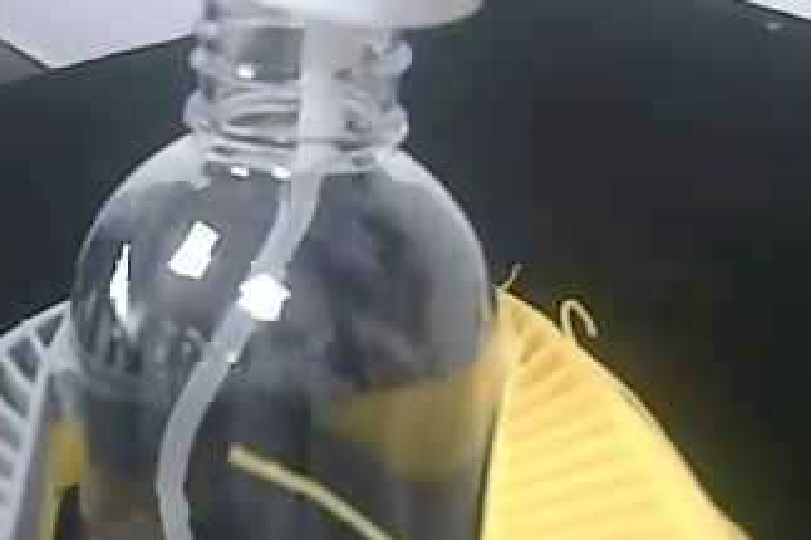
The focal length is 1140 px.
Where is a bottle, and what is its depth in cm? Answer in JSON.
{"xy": [282, 292], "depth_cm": 10.1}
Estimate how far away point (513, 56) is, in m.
0.649
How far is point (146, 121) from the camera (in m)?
0.557
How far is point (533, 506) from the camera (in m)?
0.093
